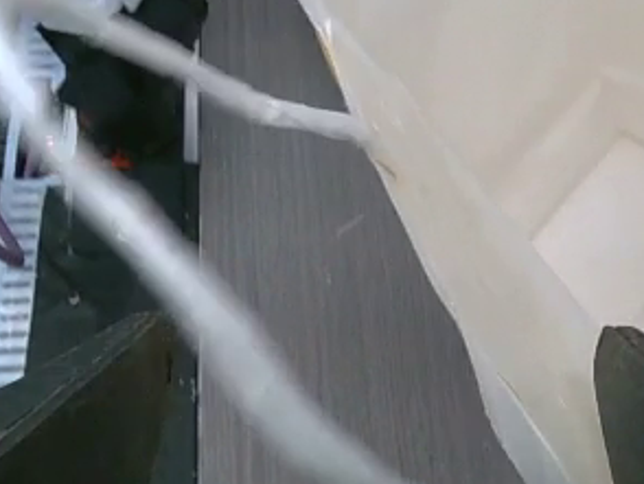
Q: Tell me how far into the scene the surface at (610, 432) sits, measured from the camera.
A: 0.138 m
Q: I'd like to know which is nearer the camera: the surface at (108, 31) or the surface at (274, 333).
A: the surface at (108, 31)
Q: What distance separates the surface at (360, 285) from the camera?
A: 0.565 m
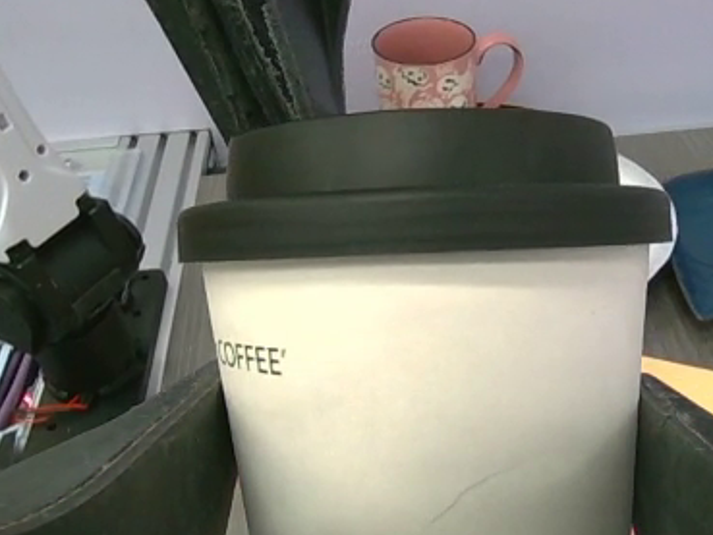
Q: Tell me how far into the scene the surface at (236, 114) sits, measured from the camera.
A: 0.148 m
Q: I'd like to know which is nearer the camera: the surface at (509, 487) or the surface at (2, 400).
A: the surface at (509, 487)
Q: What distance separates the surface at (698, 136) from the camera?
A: 0.701 m
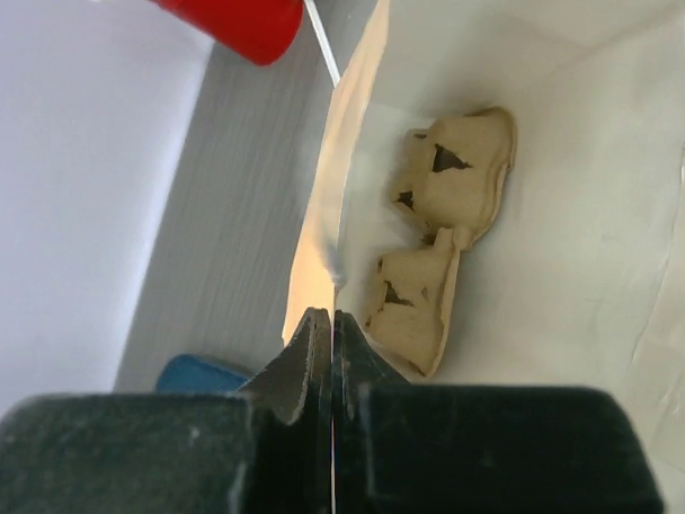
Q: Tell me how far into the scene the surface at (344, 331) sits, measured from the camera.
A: 0.117 m
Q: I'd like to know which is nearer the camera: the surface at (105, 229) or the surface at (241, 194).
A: the surface at (241, 194)
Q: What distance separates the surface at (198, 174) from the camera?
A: 0.624 m
